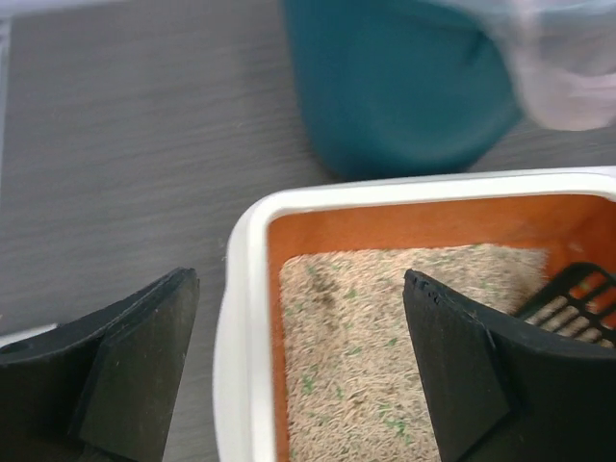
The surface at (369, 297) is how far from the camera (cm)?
36.0
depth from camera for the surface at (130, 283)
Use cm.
38.6
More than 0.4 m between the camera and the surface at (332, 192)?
no
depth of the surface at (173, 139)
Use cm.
43.6
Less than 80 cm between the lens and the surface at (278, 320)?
yes
